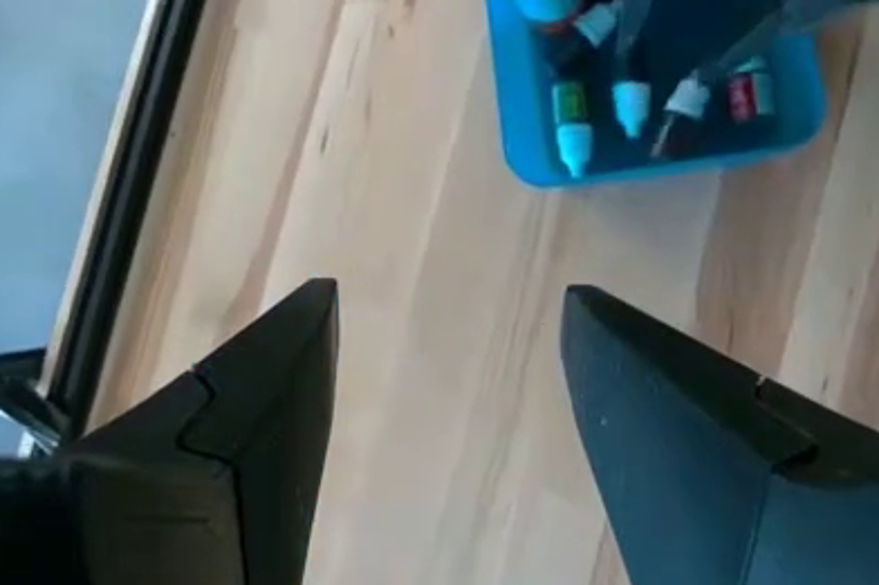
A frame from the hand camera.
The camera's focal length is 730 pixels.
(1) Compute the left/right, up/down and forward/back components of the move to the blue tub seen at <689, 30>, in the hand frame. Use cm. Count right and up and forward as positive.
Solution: +13.3, +1.0, +26.6
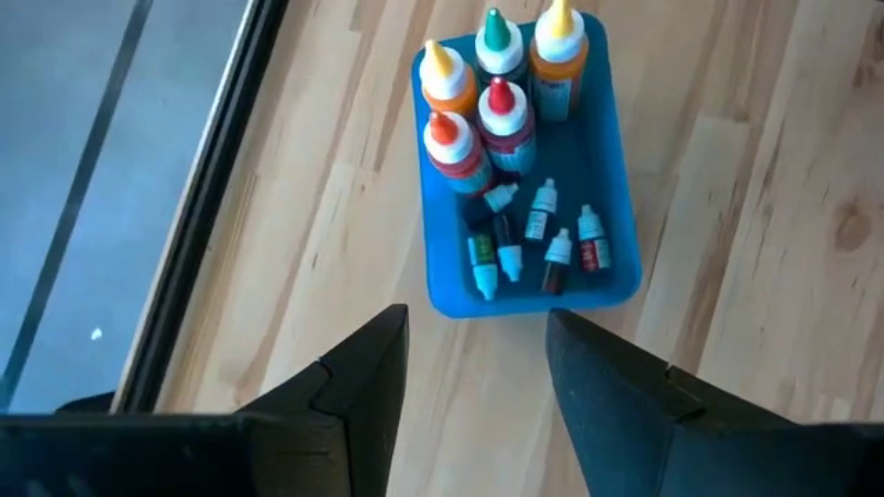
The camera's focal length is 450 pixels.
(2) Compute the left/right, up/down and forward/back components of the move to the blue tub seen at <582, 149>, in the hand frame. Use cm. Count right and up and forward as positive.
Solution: +9.1, +1.4, +24.1
